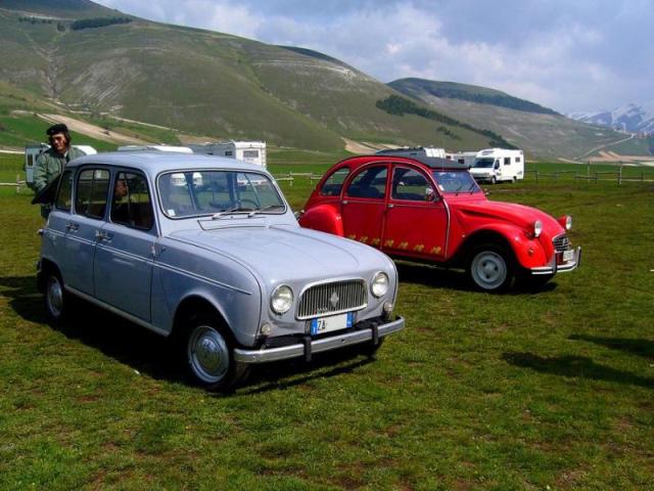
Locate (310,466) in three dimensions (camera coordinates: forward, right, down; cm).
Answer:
(407, -11, 146)

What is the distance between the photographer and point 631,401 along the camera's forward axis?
5.25 metres

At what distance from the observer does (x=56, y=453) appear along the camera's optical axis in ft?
13.8

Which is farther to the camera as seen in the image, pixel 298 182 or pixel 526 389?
pixel 298 182

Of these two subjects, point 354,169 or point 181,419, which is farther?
point 354,169

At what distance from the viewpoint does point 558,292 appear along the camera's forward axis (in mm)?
9523

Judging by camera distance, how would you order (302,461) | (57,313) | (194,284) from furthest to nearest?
(57,313) → (194,284) → (302,461)

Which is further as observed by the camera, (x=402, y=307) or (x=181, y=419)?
(x=402, y=307)

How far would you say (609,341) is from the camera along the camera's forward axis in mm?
6977

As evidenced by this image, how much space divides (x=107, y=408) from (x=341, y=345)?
198cm

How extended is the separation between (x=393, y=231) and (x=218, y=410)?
547 centimetres

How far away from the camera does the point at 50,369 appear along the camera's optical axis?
19.5 feet

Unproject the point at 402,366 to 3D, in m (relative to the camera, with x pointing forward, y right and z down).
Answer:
(6.12, 0.74, 1.20)

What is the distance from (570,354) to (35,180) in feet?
22.4

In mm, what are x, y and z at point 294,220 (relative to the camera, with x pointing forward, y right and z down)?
(6766, -353, -274)

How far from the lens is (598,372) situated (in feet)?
19.5

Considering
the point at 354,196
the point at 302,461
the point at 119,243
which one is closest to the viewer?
the point at 302,461

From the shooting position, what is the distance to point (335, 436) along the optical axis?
14.9 feet

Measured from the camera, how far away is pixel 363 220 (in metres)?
10.1

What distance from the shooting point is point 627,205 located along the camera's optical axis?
2500 centimetres

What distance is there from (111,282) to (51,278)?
1.79 m

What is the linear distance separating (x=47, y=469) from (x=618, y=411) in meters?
4.31

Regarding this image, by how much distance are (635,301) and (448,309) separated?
9.12 feet
